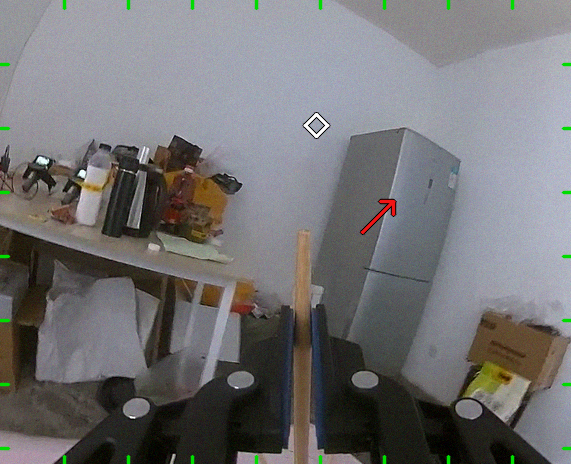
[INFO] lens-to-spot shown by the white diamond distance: 2.3 m
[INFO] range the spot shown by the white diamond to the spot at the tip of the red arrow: 0.9 m
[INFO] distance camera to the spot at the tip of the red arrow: 1.9 m
